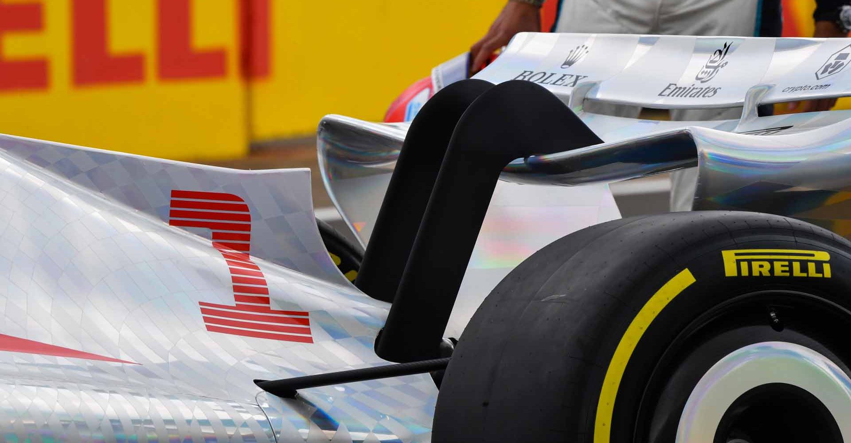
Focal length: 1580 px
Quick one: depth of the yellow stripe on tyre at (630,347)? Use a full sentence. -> The range from the camera to the yellow stripe on tyre at (630,347) is 2495 mm.
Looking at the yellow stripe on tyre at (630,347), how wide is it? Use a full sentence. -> A grasp on the yellow stripe on tyre at (630,347) requires a jaw opening of about 24 mm.
